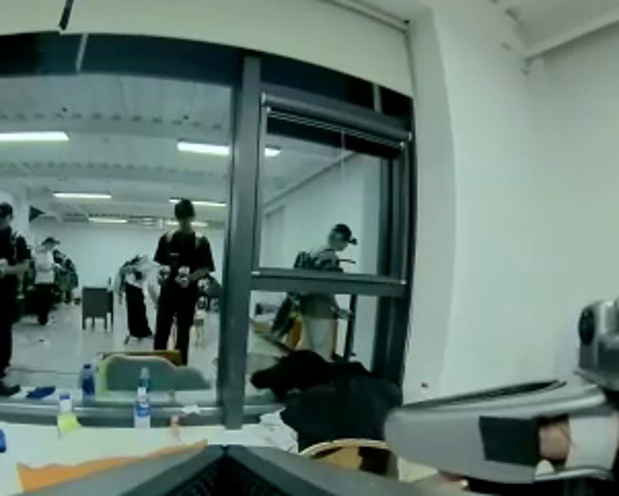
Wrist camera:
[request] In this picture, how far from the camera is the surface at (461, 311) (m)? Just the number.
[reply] 1.39
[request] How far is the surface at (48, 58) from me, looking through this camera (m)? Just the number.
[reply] 1.07
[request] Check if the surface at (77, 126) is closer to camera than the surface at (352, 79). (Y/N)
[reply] N
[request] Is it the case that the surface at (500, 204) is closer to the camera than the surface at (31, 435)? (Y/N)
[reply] N
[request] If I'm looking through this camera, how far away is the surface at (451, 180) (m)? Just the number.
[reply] 1.42
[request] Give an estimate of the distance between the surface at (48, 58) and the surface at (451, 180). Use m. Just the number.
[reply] 1.93
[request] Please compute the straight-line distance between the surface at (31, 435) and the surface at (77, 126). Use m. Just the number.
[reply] 3.14
